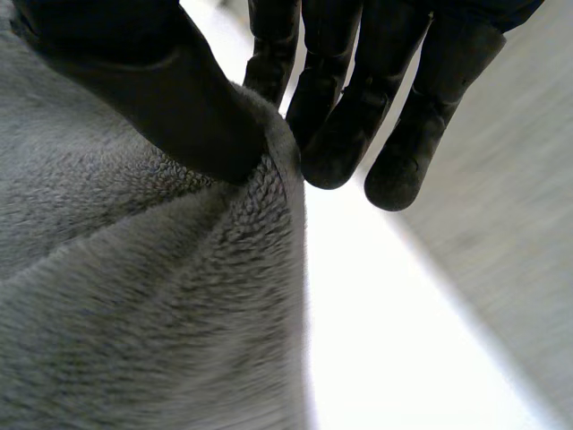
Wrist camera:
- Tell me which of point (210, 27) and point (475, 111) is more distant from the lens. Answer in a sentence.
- The more distant is point (210, 27).
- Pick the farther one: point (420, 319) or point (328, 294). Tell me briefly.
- Point (420, 319), I'd say.
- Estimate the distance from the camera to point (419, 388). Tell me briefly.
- 14.4 in.
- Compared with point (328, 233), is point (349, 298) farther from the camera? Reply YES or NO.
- NO
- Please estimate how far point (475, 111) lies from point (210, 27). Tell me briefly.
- About 20.8 in.
